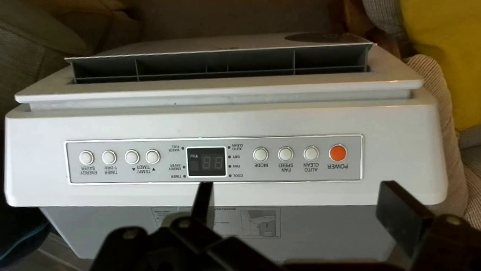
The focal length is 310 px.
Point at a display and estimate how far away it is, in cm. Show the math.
Pixel: (206, 158)
Edges: (187, 162), (226, 161)
Span in pixels = √((226 − 187)² + (162 − 161)²) = 39 px
Physical span ≈ 4.1 cm
Distance = focal length × physical span / span in pixels = 310 × 4.1 / 39 = 32.6 cm
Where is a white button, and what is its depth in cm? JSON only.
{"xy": [87, 156], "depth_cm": 33.4}
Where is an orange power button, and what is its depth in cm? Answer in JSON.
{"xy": [337, 152], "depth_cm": 31.1}
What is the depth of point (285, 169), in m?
0.319
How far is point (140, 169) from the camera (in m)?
0.331
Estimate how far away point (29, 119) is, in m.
0.335
